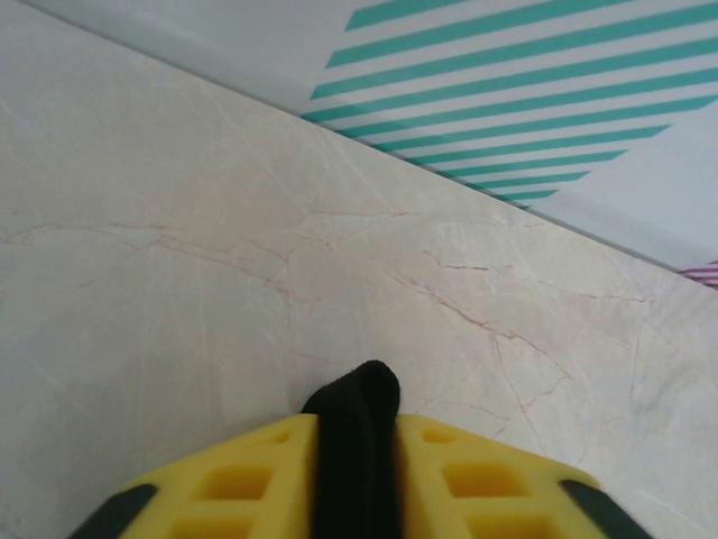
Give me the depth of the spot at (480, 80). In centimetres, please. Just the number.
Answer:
11
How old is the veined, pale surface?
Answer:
I can't tell how old the surface is from this photo.
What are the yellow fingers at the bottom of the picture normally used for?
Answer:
They are normally used for gripping and holding objects.
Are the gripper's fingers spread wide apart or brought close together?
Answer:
The fingers are nearly closed, with something black between them.
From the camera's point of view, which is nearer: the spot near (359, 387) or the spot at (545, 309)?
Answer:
spot near (359, 387)
